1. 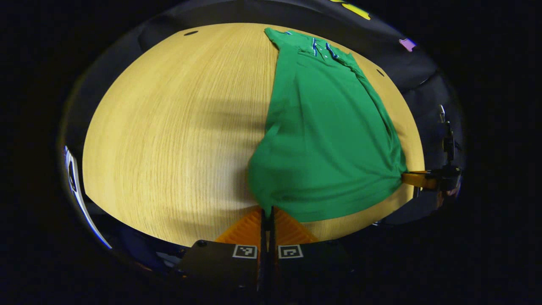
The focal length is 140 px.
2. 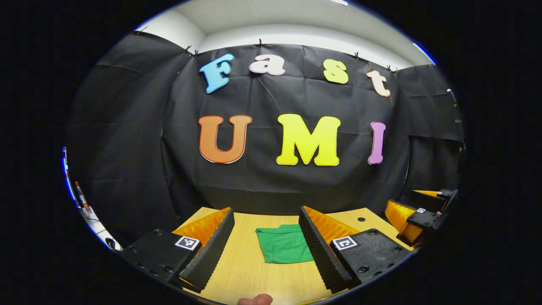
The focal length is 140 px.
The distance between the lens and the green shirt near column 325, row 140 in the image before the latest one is 19 cm.
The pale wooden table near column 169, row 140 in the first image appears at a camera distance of 14 cm.
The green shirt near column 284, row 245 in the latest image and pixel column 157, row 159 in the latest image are 74 cm apart.
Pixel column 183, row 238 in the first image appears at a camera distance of 12 cm.
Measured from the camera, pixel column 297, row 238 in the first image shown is 8 cm away.
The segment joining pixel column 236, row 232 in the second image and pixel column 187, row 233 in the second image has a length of 57 cm.
